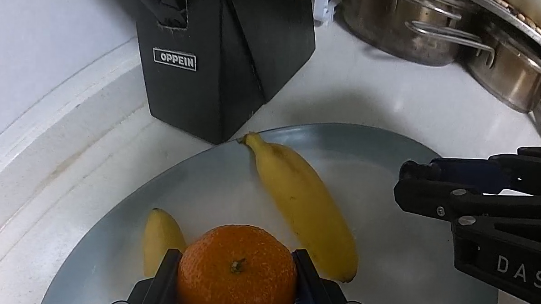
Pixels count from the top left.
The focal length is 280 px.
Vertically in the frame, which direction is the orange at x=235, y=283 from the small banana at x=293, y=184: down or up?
Down.
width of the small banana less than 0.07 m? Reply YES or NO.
YES.
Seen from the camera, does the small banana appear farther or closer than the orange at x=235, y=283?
Farther.
